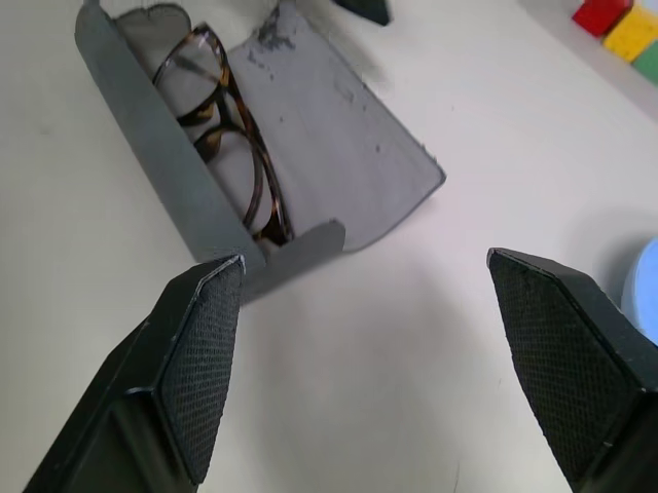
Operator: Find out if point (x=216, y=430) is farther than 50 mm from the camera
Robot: Yes.
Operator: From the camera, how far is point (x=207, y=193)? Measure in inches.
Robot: About 6.3 in from the camera.
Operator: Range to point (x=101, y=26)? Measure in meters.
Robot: Close to 0.183 m.
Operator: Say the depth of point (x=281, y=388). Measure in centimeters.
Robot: Maybe 15.3 cm.
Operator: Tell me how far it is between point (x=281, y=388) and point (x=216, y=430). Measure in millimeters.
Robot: Just about 78 mm.
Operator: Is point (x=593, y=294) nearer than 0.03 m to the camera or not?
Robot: No.
